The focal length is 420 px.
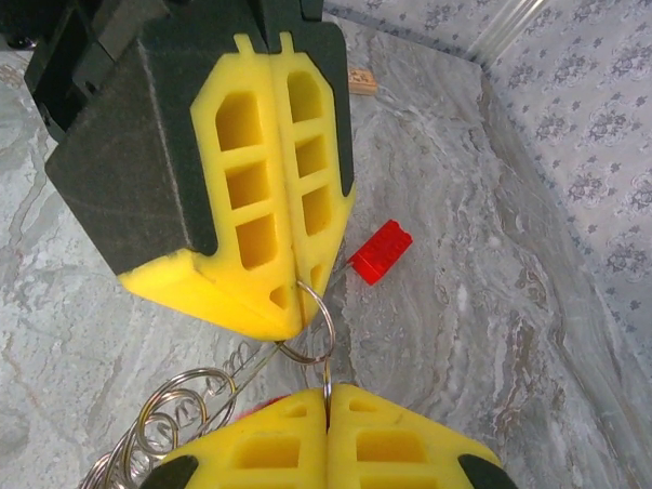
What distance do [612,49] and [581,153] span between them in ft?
0.473

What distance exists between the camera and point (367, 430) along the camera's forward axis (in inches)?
2.80

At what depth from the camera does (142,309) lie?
0.284 m

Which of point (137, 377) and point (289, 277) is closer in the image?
point (289, 277)

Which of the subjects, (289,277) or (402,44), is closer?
(289,277)

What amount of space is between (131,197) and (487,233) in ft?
1.584

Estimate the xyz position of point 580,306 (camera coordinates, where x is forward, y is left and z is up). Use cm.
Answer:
(51.4, -31.1, -7.6)

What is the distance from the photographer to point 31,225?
279 mm

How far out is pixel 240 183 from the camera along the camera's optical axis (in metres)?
0.086

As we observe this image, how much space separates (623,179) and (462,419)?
42.4cm

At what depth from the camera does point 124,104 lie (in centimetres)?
6.8

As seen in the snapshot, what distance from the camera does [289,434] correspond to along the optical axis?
2.79 inches

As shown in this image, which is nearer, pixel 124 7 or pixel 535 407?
pixel 124 7

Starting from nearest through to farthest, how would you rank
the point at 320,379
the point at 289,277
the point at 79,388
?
1. the point at 289,277
2. the point at 79,388
3. the point at 320,379

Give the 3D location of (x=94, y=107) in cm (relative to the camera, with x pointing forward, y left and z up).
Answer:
(7.4, 4.1, 2.4)

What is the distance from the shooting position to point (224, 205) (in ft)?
0.248

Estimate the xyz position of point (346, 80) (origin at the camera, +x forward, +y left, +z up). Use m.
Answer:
(0.101, -0.005, 0.039)

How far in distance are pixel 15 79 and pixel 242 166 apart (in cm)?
35.7

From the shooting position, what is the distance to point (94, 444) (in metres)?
0.235

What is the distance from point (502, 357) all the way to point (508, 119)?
43.7 cm

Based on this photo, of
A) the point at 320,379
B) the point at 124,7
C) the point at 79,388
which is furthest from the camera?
the point at 320,379

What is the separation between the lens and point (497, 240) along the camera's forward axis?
0.506m

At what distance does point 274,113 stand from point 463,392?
35.2 centimetres
